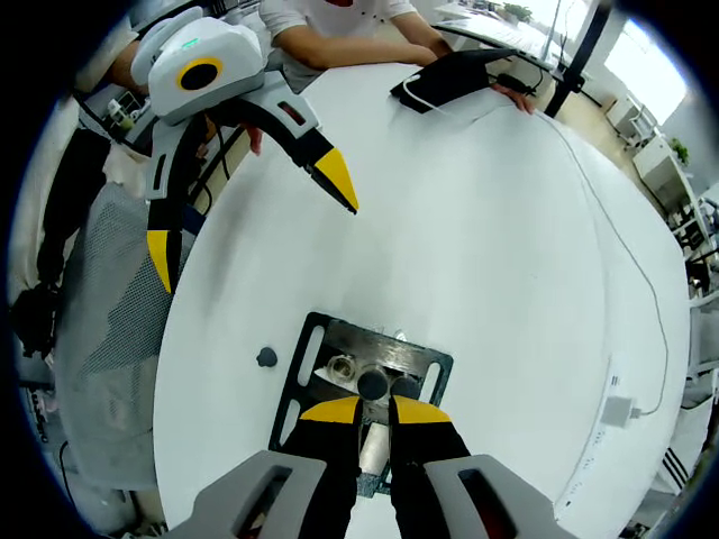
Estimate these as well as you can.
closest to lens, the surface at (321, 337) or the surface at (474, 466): surface at (474, 466)
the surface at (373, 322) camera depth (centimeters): 21
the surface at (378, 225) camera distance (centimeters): 23
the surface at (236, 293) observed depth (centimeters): 22
